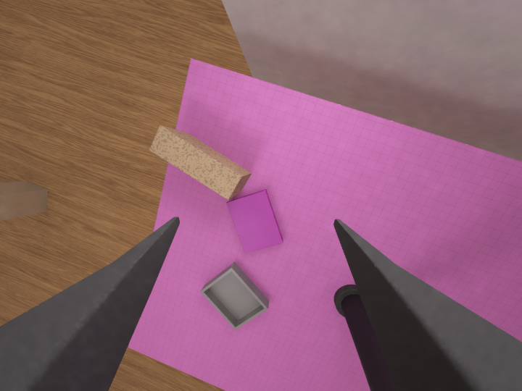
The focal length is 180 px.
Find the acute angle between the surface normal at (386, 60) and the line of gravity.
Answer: 90 deg
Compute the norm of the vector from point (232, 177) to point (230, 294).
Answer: 36 cm
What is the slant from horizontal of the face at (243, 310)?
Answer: 1 deg
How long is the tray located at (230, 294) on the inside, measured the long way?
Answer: 14 cm
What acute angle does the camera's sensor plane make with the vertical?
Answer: 77 deg
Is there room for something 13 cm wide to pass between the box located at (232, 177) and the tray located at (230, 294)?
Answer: yes
